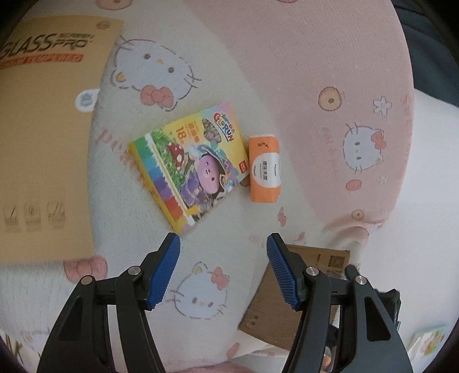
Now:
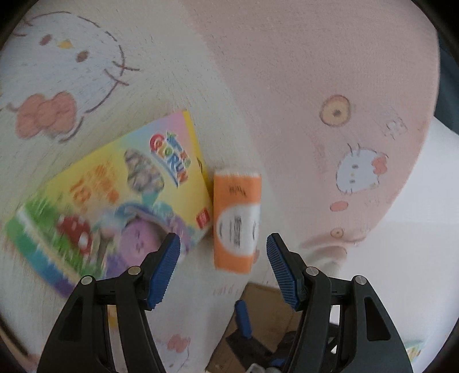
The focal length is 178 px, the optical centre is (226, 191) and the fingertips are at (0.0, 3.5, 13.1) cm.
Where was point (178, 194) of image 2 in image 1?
[229, 147]
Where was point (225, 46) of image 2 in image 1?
[249, 66]
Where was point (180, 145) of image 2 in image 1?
[228, 120]
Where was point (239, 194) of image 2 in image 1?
[264, 146]
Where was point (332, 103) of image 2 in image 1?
[326, 93]
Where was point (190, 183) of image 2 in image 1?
[235, 142]
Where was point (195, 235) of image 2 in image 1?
[238, 176]
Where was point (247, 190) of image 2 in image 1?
[268, 144]
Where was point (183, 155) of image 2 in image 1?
[230, 126]
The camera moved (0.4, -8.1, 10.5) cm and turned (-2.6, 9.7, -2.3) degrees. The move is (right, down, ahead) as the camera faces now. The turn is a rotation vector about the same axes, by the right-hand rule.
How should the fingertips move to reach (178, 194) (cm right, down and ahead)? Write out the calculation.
Same point in image 1: (229, 147)
Lens distortion: small
Without the rotation = (229, 147) rotated by (2.6, -9.7, 2.3) degrees = (200, 137)
Parallax in y = 137 - 194 = -57 px
Pixels from centre = 137 - 191 = -54 px
Depth = (focal length * move down - pixels from centre * move ahead) / parallax = (178 * (-8.1) - (-54) * 10.5) / (-57) = (-1441.8 - (-567)) / (-57) = -874.8 / (-57) = 15.3 cm
Right of the camera = (x - centre x) * depth / focal length = (178 - 226) * 15.3 / 178 = -4.1 cm
Down from the camera = (y - centre y) * depth / focal length = (194 - 191) * 15.3 / 178 = 0.3 cm
Offset = (right, down, depth) - fingertips = (-4.1, 0.3, 15.3) - (0.0, 3.5, 13.1) = (-4.1, -3.2, 2.2) cm
Between the fingers? no
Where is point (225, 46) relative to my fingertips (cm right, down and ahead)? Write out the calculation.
Same point in image 1: (249, 66)
Lens distortion: too large to triangulate
Depth by eye ≈ 17.8 cm
Right of the camera ≈ -0.1 cm
Down from the camera ≈ -19.2 cm
Offset = (right, down, depth) - fingertips = (-0.1, -19.2, 17.8) - (0.0, 3.5, 13.1) = (-0.1, -22.7, 4.7) cm
Between the fingers? no
